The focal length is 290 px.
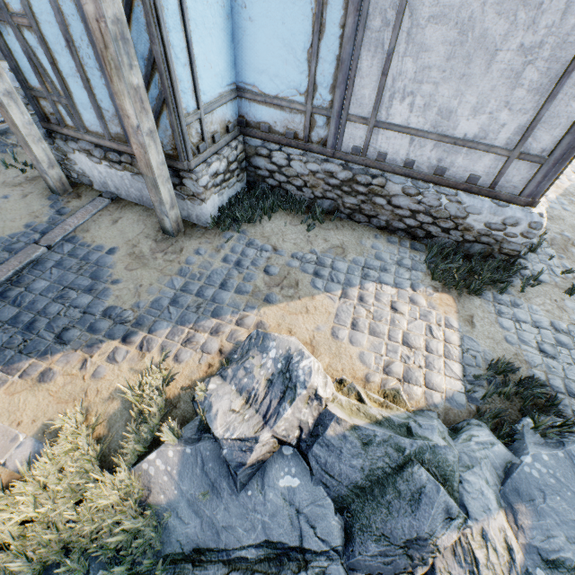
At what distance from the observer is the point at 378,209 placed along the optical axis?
16.7 feet

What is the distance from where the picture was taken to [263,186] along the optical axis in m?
5.73

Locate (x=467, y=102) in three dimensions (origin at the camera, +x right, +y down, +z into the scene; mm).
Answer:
(2355, -2413, 3758)

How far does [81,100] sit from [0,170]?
3.27 m

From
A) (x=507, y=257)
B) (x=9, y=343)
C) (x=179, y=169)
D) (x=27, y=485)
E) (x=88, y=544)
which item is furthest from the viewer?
(x=507, y=257)

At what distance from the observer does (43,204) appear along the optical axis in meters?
5.30

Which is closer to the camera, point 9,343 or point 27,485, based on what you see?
point 27,485

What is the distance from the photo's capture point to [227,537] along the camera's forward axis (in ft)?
7.59

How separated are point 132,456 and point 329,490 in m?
1.86

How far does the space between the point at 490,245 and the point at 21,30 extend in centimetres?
753

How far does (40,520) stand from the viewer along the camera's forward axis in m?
2.37

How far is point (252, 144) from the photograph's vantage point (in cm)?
523

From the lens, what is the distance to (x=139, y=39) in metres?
3.33

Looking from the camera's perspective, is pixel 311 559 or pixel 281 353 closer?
pixel 311 559

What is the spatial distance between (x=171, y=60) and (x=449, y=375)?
5.11 m

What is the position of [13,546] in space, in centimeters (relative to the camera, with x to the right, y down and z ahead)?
(-217, 206, 229)

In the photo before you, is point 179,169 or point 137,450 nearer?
point 137,450

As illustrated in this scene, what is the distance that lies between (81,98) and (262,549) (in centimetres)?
605

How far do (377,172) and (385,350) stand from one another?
2.90 m

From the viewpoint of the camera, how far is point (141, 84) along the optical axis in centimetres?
337

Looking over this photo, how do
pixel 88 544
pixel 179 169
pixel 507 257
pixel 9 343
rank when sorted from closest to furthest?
pixel 88 544
pixel 9 343
pixel 179 169
pixel 507 257

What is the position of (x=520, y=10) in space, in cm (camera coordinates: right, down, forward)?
(248, -295, 306)

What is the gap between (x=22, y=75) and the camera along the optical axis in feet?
14.6
